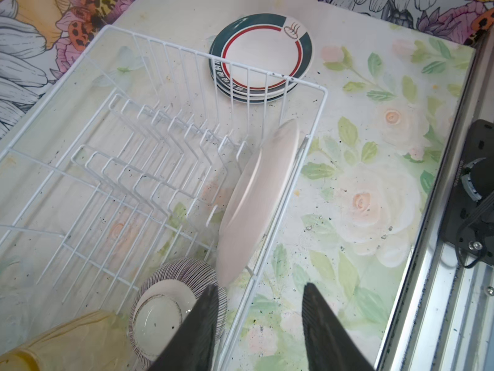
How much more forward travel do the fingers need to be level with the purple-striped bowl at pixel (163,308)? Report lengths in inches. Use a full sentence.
The purple-striped bowl at pixel (163,308) lies ahead of the gripper tips, along the gripper axis, by 2.8 inches.
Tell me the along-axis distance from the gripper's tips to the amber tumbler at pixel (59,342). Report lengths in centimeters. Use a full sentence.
In the pointing direction, the distance still to close between the jaws and the amber tumbler at pixel (59,342) is 4.9 centimeters.
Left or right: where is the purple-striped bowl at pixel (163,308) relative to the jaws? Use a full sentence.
From the hand's current position, the purple-striped bowl at pixel (163,308) is to the left.
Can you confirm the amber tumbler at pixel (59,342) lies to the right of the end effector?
no
